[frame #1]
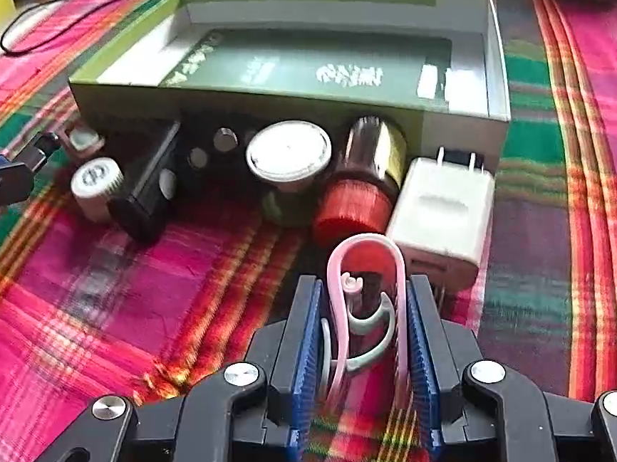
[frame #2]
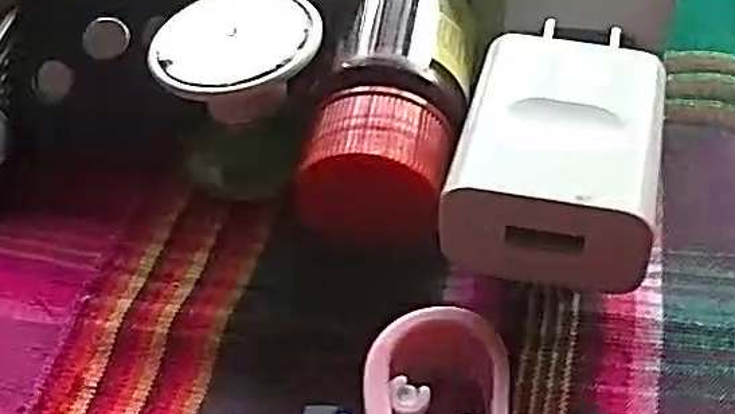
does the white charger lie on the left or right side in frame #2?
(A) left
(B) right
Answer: (B) right
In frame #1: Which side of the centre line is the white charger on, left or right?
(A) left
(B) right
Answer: (B) right
